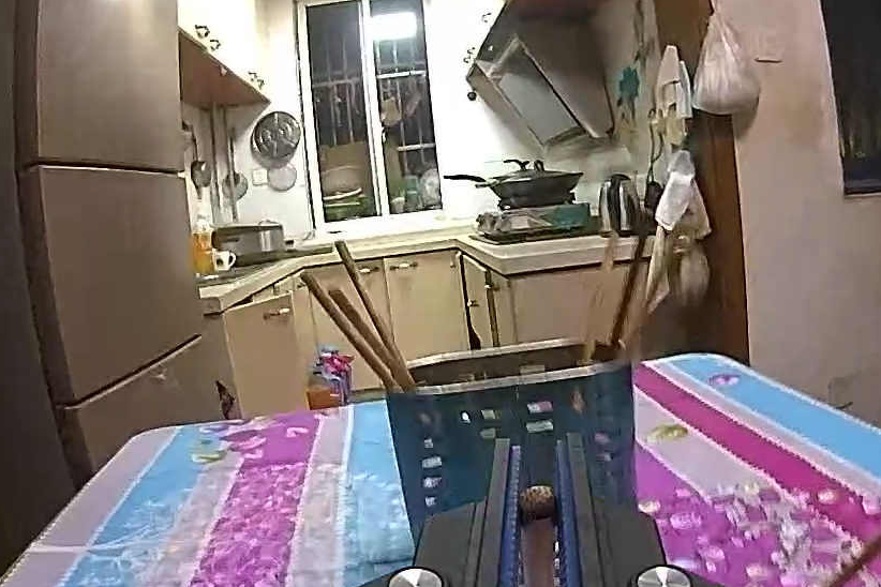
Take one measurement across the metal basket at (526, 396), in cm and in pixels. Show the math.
Real size ≈ 14.0 cm
Opposite edges: (396, 453), (631, 411)
Size in pixels = √((631 − 396)² + (453 − 411)²) = 239 px
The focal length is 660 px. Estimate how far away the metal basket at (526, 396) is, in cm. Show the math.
Depth = focal length × real size ÷ size in pixels = 660 × 14.0 ÷ 239 = 38.7 cm
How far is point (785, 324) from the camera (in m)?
1.692
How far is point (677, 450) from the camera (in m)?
0.572
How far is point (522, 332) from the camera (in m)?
1.824
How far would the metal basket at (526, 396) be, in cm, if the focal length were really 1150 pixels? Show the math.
Depth = focal length × real size ÷ size in pixels = 1150 × 14.0 ÷ 239 = 67.4 cm
